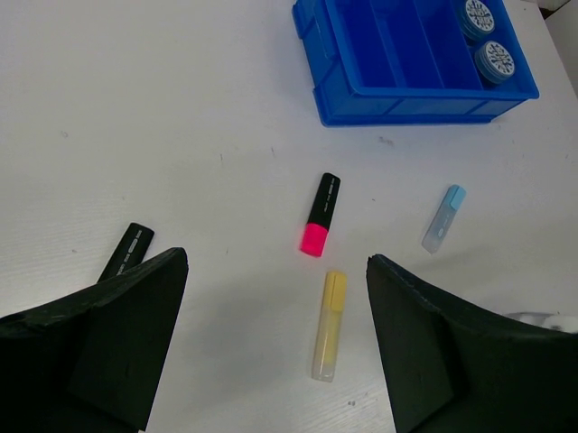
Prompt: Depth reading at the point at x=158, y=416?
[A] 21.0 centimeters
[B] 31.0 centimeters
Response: B

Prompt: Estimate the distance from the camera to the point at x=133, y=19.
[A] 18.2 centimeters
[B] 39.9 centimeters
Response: B

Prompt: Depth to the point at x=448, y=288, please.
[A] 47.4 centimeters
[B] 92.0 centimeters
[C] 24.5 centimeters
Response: A

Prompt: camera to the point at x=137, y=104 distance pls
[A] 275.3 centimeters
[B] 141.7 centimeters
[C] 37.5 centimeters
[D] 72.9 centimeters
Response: C

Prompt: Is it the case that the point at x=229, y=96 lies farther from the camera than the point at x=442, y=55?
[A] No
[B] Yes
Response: A

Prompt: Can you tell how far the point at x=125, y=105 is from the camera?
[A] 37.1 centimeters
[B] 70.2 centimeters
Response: A

